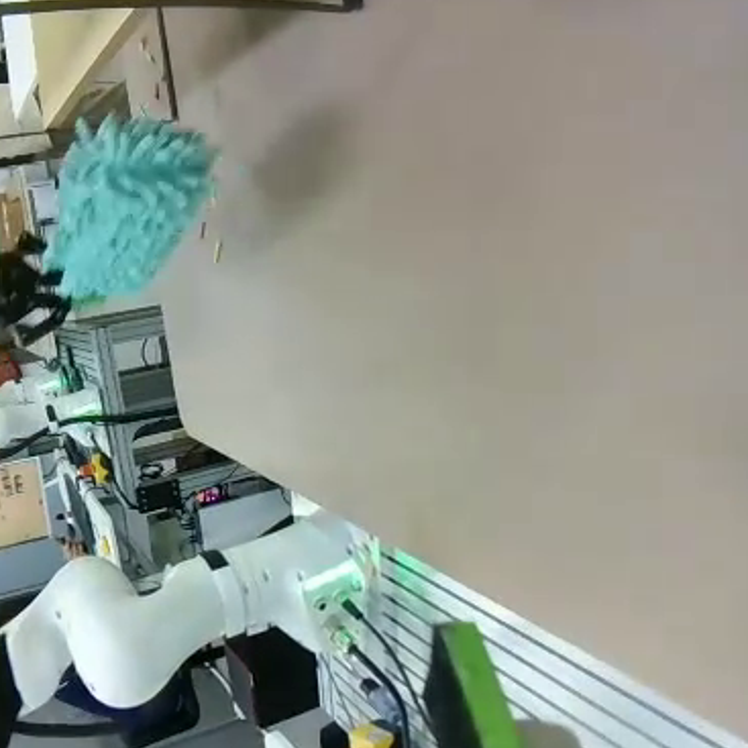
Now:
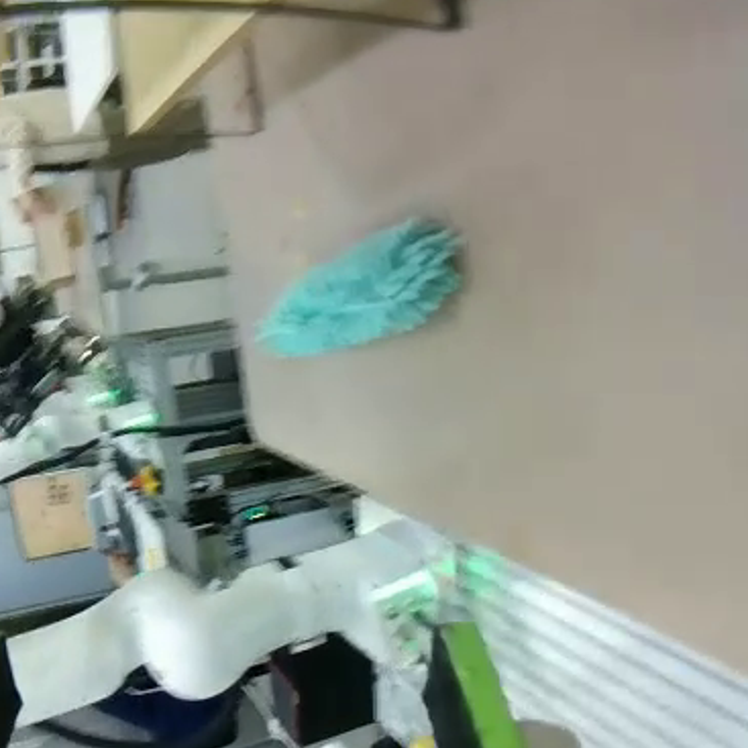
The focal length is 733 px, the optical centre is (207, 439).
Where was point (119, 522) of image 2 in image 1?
[73, 511]
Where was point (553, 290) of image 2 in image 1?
[453, 281]
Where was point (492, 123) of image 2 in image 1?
[389, 108]
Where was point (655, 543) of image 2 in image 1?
[564, 544]
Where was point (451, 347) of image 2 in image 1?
[358, 340]
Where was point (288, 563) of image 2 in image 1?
[216, 558]
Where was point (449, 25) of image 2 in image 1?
[349, 6]
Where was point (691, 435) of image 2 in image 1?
[597, 433]
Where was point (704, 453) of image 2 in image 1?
[610, 453]
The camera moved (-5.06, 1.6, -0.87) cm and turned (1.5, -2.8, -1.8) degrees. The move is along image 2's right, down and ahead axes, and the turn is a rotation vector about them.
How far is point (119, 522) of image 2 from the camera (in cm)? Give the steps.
Match in image 1: (73, 511)
Lens distortion: small
With the camera's turn undone = (73, 511) rotated by (-1.5, 2.8, 1.8) degrees = (107, 526)
Parallax in x = 107 - 119 = -12 px
Pixels from centre = 107 - 207 = -100 px
Depth = (focal length · move right - pixels from centre · move ahead) / parallax = (733 · (-5.06) - (-100) · (-0.87)) / (-12) = (-3708.98 - 87) / (-12) = -3795.98 / (-12) = 316.3 cm
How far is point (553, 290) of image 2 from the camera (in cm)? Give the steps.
Match in image 1: (453, 281)
Lens distortion: too large to triangulate
Depth ≈ 45.6 cm
